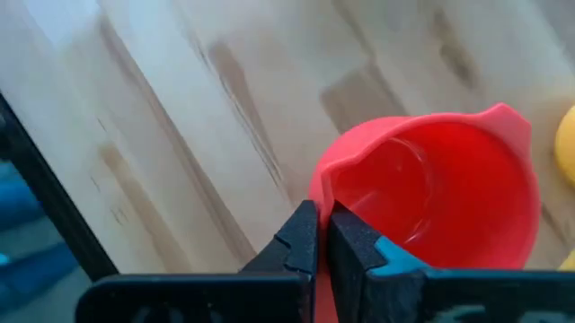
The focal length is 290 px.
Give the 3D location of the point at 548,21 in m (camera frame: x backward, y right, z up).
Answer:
(-0.166, 0.147, 0.082)

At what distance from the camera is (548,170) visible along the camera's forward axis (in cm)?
17.4

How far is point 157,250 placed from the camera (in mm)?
202

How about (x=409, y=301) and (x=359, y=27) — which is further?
(x=359, y=27)

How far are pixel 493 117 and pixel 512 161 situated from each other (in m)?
0.020

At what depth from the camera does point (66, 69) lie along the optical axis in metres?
0.197

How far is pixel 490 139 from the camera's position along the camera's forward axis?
4.24 inches

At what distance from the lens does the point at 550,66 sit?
168 millimetres

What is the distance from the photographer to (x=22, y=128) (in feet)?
0.665

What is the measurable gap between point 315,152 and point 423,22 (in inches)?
3.99

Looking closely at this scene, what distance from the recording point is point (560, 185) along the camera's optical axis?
0.174 meters

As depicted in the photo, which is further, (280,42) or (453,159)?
(280,42)

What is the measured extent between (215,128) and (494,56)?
0.580 ft

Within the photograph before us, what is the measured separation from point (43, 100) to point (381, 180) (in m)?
0.231

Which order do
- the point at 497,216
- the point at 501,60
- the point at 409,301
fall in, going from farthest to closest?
the point at 501,60 → the point at 497,216 → the point at 409,301

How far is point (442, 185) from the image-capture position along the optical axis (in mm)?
136

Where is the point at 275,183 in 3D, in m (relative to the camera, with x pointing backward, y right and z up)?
(-0.190, -0.012, -0.014)

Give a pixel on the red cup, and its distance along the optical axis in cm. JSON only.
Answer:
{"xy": [431, 187], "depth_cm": 14.1}
